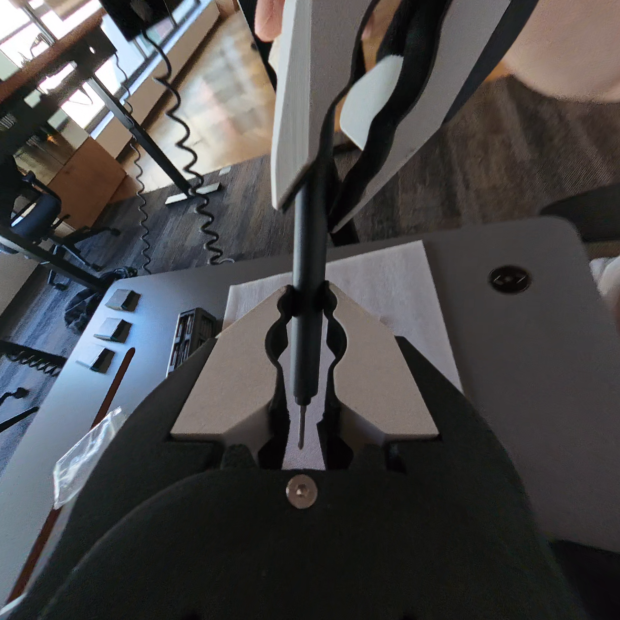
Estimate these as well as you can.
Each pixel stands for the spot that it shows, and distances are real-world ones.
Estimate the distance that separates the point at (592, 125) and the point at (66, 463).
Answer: about 198.5 centimetres
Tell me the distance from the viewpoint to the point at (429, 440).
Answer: about 6.3 centimetres
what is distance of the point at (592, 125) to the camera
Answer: about 111.5 centimetres
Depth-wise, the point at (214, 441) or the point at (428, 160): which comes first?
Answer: the point at (214, 441)
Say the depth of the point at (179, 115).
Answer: about 331.2 centimetres
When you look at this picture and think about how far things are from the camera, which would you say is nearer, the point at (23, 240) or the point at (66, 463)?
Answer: the point at (66, 463)
